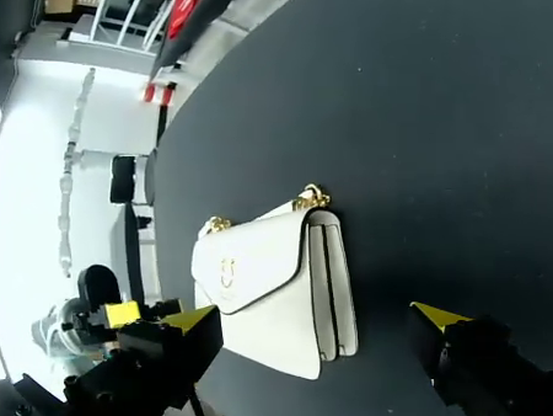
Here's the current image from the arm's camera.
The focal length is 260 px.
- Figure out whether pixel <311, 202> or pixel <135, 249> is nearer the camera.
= pixel <311, 202>
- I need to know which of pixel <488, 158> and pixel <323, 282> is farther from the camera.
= pixel <323, 282>
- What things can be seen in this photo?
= A white handbag on a dark table, black and yellow gripper fingers, and a cluttered room in the background.
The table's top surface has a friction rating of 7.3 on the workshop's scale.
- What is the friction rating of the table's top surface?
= 7.3 on the workshop's scale
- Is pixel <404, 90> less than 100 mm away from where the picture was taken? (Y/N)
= N
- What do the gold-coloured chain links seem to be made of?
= Shiny metal
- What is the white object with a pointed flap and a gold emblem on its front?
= It is a handbag.
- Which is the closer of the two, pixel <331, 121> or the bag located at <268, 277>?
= bag located at <268, 277>
